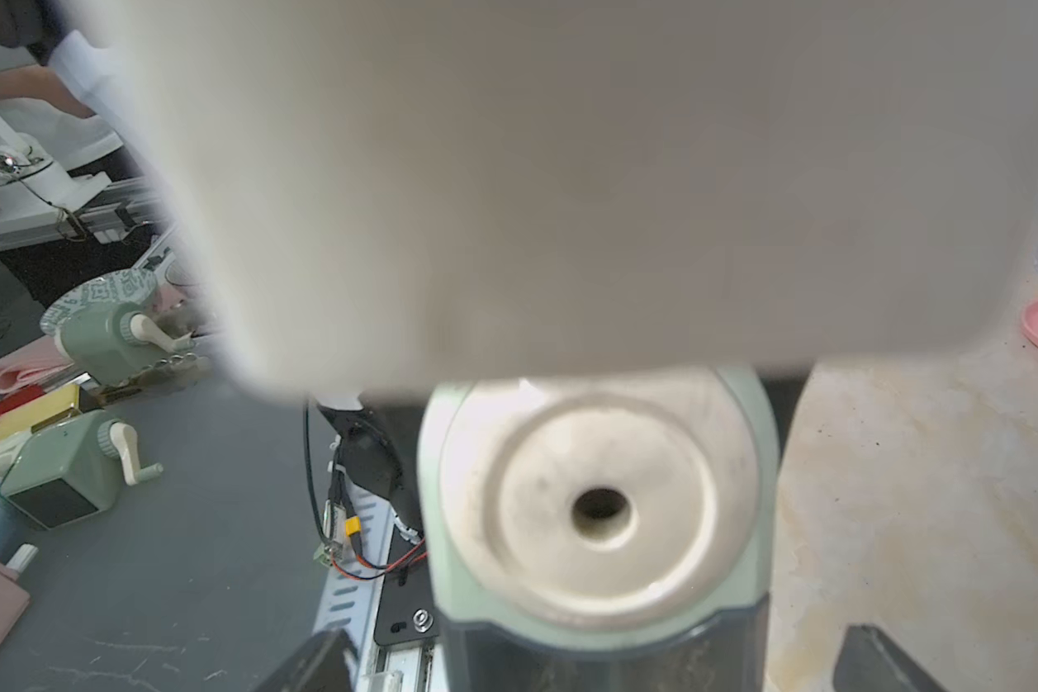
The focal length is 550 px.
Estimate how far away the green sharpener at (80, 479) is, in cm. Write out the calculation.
Physical size ~ 8.3 cm
Endpoints: (46, 428), (101, 511)
Size in the image = sqrt((101 - 46)**2 + (511 - 428)**2) = 100 px
Depth = focal length * physical size / size in the image = 550 * 8.3 / 100 = 45.6 cm
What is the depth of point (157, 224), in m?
0.936
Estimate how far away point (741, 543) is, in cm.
8.3
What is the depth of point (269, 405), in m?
0.542
